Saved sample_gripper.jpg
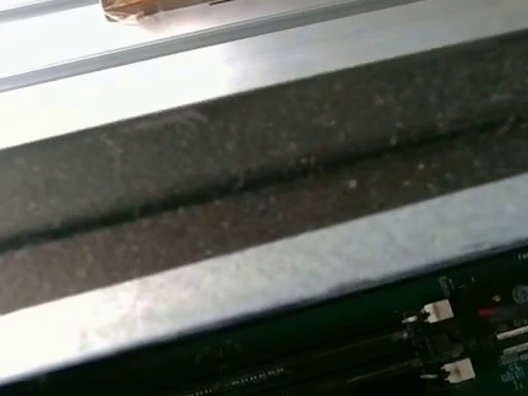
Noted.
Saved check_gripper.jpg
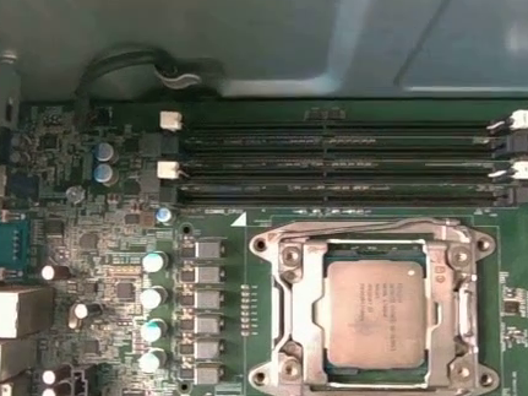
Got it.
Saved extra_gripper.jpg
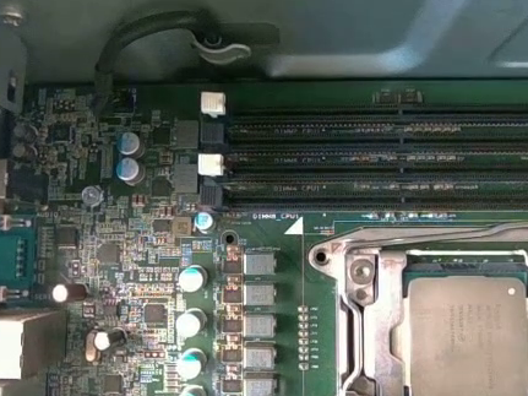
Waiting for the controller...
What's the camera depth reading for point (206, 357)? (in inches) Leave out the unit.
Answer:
6.5
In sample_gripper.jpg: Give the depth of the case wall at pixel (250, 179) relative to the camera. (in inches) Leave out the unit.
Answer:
1.6
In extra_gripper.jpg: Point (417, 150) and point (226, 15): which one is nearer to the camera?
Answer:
point (226, 15)
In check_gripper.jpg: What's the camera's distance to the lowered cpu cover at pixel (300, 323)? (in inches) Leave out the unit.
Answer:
7.7
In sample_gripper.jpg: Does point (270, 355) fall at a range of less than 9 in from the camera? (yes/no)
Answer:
Yes.
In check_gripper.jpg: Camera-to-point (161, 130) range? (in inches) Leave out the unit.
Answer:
8.5
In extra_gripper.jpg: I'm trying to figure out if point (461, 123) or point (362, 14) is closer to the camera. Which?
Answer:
point (362, 14)
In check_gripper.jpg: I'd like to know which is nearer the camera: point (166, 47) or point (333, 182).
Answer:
point (166, 47)
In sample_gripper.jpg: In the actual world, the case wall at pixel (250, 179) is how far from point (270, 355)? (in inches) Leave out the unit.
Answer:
5.9
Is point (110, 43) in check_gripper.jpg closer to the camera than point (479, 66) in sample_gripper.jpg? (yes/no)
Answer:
No.
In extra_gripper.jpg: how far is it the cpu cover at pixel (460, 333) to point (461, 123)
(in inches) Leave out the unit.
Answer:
2.8
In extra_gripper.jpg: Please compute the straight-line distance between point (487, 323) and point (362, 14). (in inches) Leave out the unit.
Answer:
4.1
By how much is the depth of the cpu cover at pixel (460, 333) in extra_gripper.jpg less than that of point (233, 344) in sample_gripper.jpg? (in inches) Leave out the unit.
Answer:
1.0
